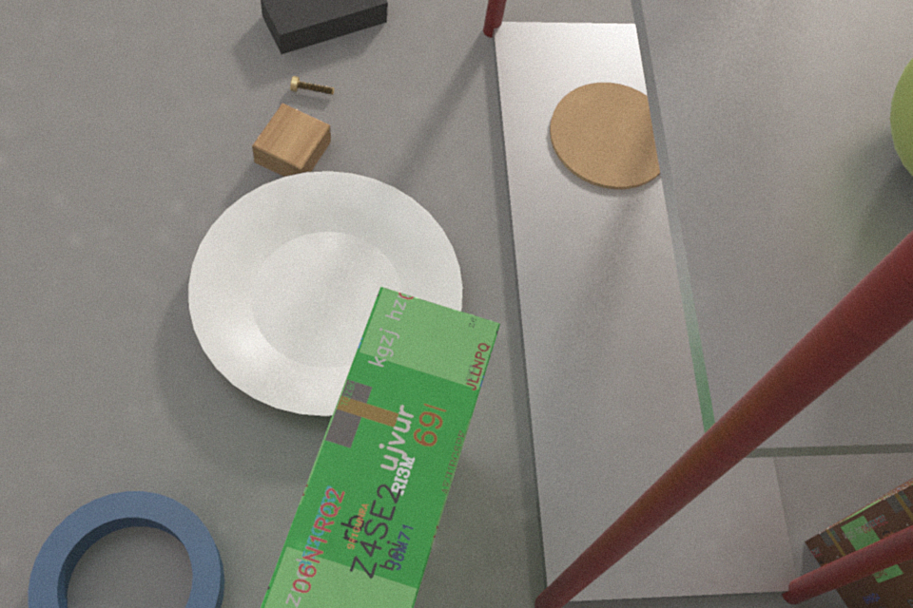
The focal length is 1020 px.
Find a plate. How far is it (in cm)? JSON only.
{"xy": [310, 281], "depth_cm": 70.4}
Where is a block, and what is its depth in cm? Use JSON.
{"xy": [291, 142], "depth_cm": 72.7}
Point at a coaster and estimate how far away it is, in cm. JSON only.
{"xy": [606, 136], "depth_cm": 76.7}
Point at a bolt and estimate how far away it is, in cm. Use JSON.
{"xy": [309, 86], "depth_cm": 76.9}
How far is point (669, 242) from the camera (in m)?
0.737
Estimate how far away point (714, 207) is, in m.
0.377
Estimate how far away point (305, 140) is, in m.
0.730
